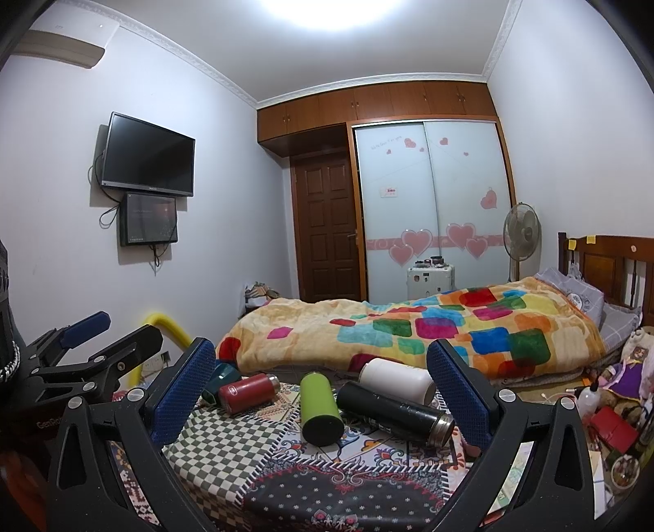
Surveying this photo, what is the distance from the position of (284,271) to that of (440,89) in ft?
9.034

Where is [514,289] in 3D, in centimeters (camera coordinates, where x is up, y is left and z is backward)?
(-8.7, -94.9, -96.5)

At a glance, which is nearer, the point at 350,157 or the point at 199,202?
the point at 199,202

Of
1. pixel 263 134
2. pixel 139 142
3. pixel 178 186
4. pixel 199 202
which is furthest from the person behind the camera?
pixel 263 134

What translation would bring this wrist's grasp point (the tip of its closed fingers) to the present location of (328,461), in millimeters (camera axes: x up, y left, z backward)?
(-242, -11, -164)

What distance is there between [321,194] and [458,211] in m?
1.656

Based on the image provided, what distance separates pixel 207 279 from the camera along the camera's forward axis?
5.857 ft

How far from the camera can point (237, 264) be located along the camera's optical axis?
216.8 centimetres

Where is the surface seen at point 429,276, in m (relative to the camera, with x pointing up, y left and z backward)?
(-0.040, -0.834, -1.798)

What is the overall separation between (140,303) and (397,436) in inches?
56.92

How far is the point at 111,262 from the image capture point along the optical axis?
1.004 metres

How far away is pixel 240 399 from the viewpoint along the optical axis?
42.5 cm

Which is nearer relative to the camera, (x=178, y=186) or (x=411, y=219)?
(x=178, y=186)

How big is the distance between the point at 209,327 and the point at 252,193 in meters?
1.398

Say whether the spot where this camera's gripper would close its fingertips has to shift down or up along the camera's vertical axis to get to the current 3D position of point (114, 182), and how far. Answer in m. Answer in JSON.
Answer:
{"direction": "up", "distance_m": 0.496}

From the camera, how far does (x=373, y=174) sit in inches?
87.79

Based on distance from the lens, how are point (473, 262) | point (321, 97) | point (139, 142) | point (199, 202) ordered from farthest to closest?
point (321, 97), point (473, 262), point (199, 202), point (139, 142)

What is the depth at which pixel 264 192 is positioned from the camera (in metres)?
2.666

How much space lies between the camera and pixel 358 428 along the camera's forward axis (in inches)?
14.64

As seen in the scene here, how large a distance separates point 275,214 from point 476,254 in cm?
222.0

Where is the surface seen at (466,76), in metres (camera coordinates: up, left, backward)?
(2.008, -1.516, -1.688)

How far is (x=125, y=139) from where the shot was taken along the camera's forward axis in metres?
0.943

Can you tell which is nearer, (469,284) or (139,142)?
(139,142)

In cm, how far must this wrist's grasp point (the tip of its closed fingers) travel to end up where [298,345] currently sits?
68.0

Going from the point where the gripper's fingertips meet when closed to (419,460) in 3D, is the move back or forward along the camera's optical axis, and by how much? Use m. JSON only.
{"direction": "forward", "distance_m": 0.138}

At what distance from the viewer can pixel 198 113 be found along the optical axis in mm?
1581
